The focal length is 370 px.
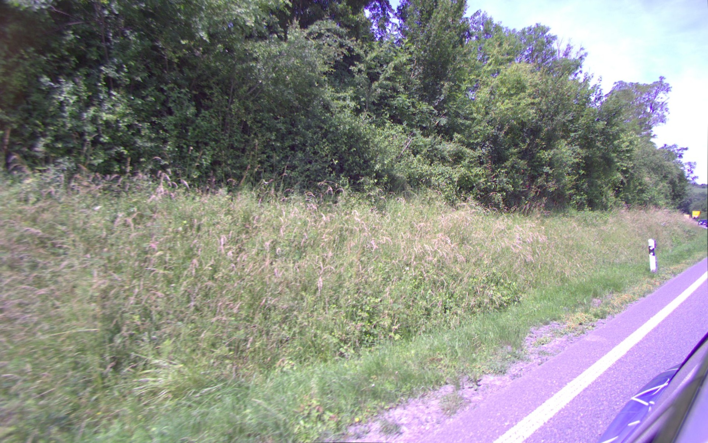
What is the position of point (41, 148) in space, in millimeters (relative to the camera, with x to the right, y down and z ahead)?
(-4006, -865, 4758)

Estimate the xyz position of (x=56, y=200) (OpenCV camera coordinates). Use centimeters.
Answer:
(-355, -19, 444)

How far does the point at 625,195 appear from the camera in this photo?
24229mm

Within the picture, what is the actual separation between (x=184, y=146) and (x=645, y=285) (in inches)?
390

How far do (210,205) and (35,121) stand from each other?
2.46 m

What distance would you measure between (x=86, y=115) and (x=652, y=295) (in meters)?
10.4

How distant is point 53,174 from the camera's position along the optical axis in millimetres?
4953

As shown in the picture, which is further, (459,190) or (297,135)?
(459,190)

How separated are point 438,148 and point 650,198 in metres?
27.5

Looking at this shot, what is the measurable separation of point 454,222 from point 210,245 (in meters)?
5.68

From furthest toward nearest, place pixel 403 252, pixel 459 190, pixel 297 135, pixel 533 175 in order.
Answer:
pixel 533 175, pixel 459 190, pixel 297 135, pixel 403 252

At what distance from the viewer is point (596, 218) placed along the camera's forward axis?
53.9 ft

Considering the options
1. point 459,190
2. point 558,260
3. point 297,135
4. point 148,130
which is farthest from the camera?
point 459,190

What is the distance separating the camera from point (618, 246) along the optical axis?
13.3 metres

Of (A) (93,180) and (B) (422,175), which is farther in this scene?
(B) (422,175)

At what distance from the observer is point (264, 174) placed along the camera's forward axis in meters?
7.12

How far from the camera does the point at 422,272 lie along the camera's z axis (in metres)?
6.84

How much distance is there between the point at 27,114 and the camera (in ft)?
16.0

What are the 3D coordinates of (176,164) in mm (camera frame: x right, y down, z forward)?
(-2891, -850, 6122)

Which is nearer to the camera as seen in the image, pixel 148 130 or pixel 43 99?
pixel 43 99

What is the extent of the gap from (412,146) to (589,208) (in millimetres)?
11938

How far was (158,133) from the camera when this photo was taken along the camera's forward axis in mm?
6154

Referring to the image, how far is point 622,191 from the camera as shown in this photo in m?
24.4
